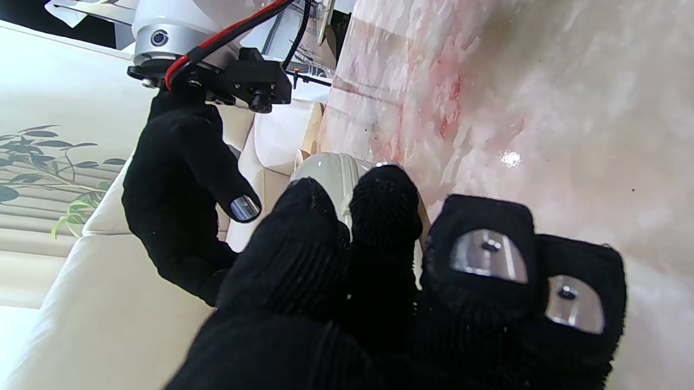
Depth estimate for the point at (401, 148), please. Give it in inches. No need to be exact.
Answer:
Maybe 13in.
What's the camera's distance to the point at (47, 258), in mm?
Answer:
About 493mm from the camera.
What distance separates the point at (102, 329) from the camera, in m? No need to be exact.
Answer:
Its depth is about 0.45m.
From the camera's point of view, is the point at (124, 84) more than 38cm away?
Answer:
Yes
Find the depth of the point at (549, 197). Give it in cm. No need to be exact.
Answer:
Somewhere near 15cm.
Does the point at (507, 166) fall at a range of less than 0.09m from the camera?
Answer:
No
